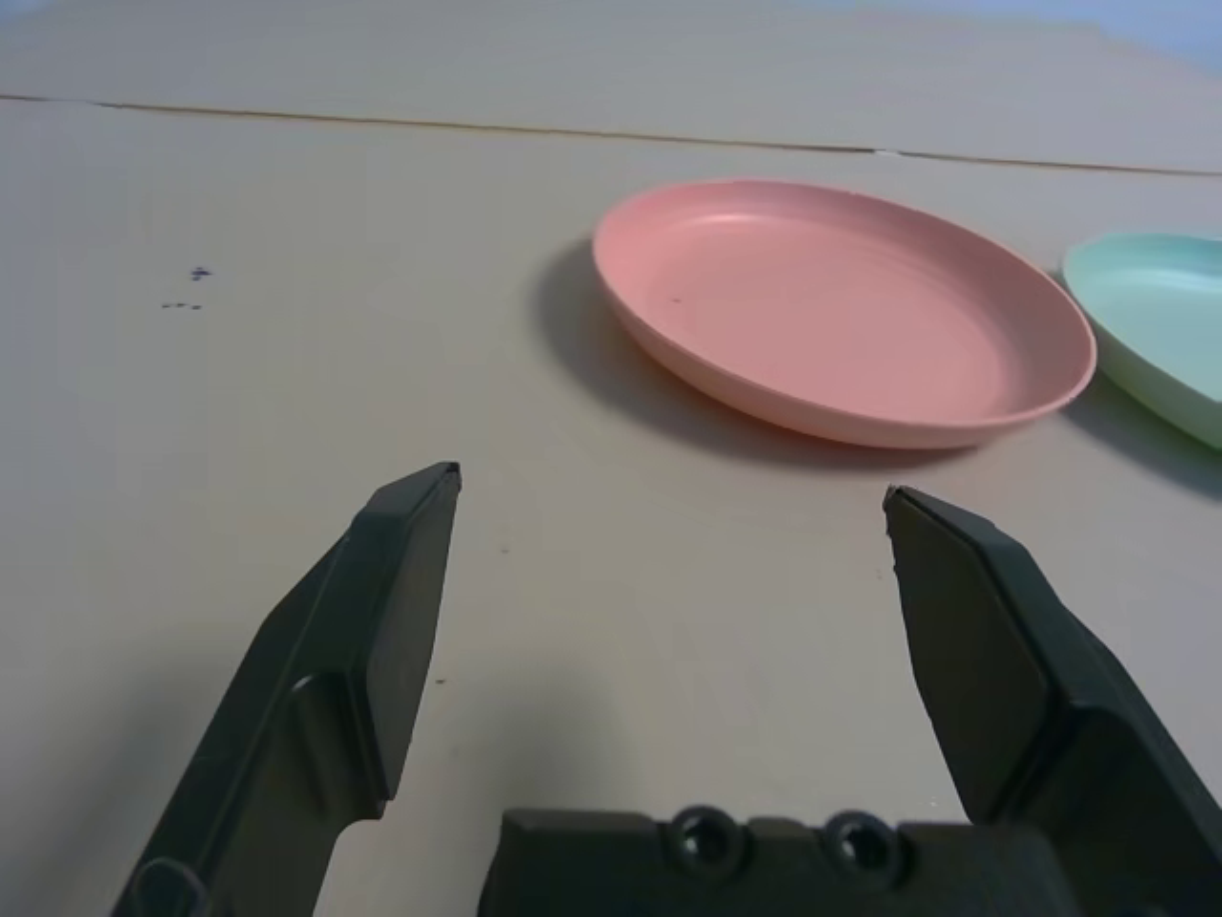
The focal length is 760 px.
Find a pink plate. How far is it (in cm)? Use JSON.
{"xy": [846, 316], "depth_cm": 31.7}
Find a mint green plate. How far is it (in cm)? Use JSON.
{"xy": [1148, 287], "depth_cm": 36.0}
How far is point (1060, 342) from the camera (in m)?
0.287
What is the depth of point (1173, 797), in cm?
6.9
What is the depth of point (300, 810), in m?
0.078
